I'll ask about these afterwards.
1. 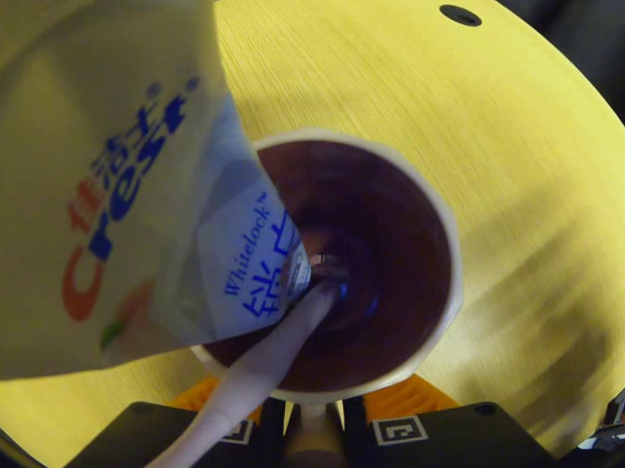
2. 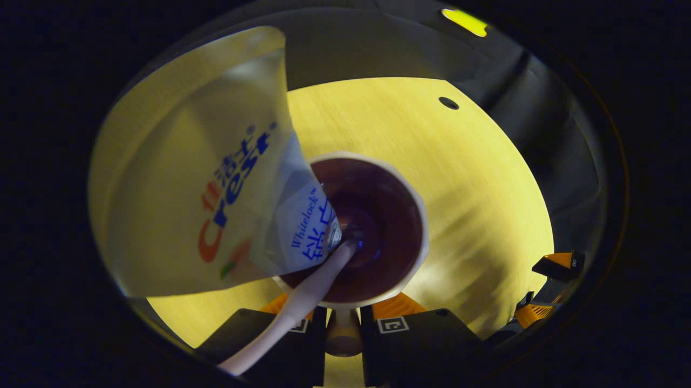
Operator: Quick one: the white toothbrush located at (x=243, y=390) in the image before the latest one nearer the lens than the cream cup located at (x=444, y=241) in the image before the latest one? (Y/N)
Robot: Y.
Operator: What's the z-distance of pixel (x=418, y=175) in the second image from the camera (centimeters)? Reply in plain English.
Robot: Approximately 23.7 cm.
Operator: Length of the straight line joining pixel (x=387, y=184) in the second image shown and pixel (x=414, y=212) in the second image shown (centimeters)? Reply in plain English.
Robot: The distance is about 2.2 cm.
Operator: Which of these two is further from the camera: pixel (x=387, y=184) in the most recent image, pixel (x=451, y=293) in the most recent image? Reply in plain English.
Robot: I'd go with pixel (x=451, y=293) in the most recent image.
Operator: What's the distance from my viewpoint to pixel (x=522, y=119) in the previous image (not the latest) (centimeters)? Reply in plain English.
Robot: Looks like 21.2 cm.
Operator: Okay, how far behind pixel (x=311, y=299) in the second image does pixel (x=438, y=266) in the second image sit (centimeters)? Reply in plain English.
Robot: Approximately 13.9 cm.
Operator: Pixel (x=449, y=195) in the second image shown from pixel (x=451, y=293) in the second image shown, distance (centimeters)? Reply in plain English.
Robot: About 17.0 cm apart.
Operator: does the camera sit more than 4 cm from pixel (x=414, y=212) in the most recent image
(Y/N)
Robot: Y.
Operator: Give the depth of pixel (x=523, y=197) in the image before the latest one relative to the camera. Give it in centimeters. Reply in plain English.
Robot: 19.9 cm or so.
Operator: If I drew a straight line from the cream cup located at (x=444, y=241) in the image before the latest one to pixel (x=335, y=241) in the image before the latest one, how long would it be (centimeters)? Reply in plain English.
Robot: I get 6.7 cm.
